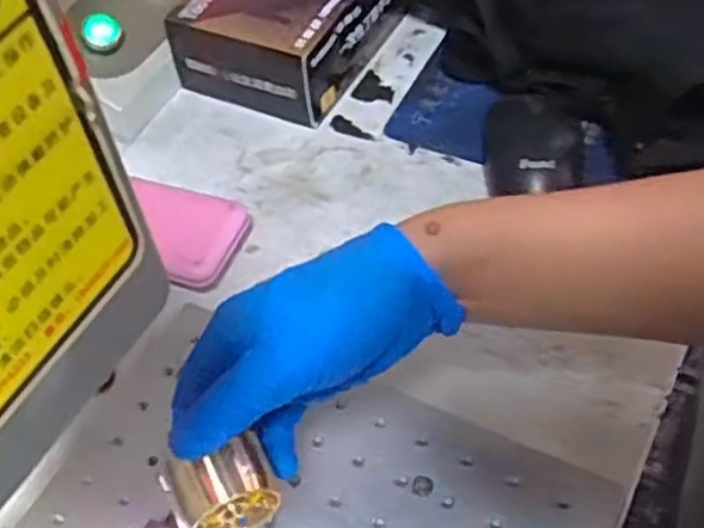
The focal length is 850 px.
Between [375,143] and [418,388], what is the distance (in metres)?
0.199

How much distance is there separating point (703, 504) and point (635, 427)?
0.067 meters

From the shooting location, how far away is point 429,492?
430mm

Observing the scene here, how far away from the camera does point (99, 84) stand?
594mm

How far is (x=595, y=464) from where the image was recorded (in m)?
0.438

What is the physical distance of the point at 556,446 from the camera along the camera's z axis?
44.6cm

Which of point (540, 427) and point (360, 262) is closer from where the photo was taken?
point (360, 262)

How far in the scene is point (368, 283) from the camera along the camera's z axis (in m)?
0.328

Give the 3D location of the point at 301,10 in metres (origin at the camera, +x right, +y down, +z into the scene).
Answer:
(-0.036, -0.177, 0.594)

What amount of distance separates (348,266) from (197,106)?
347 millimetres

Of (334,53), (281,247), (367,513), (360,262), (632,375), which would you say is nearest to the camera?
(360,262)

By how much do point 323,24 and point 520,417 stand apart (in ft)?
0.971

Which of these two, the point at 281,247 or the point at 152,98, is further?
the point at 152,98

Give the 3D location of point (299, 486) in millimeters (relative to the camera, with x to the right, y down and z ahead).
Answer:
(-27, 115, 437)

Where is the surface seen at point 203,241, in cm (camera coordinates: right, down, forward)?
(-9.1, -1.4, 51.7)

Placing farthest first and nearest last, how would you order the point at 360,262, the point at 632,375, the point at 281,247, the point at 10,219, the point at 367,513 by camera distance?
the point at 281,247, the point at 632,375, the point at 367,513, the point at 360,262, the point at 10,219

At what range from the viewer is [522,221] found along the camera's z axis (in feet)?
1.126

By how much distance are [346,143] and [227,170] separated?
85mm

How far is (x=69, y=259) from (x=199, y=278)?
377 mm

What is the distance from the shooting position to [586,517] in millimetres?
418

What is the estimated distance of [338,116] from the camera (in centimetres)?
61.7

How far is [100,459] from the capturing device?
450 millimetres

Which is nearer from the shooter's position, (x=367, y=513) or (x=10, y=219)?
(x=10, y=219)
